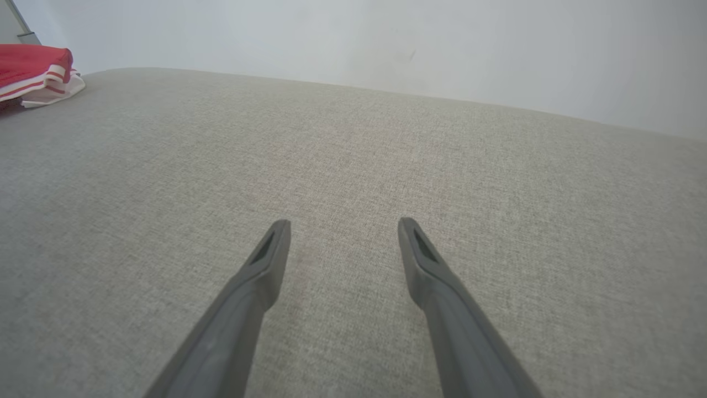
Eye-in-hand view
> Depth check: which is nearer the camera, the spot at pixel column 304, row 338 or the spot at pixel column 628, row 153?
spot at pixel column 304, row 338
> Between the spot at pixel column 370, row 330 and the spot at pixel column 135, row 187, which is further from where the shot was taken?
spot at pixel column 135, row 187
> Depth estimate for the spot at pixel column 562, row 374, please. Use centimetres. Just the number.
8.4
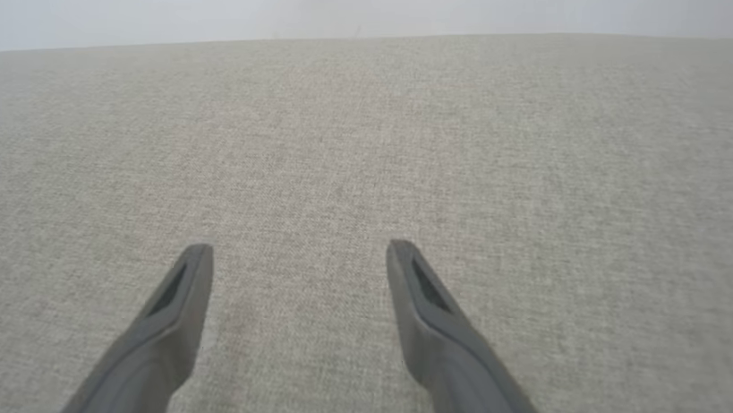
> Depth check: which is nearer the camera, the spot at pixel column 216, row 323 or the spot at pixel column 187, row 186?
spot at pixel column 216, row 323
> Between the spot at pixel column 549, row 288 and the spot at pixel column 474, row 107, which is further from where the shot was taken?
spot at pixel column 474, row 107
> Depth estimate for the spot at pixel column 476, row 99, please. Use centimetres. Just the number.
20.2
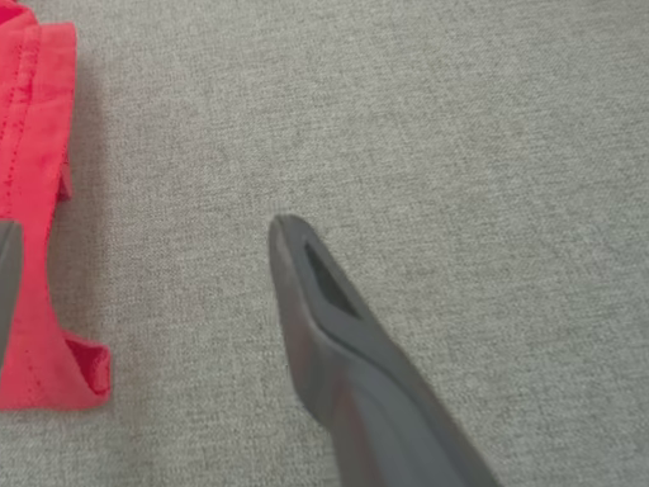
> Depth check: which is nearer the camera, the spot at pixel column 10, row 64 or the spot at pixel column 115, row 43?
spot at pixel column 10, row 64
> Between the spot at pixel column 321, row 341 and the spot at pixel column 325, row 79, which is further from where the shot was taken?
spot at pixel column 325, row 79
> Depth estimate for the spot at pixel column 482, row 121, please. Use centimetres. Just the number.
19.4
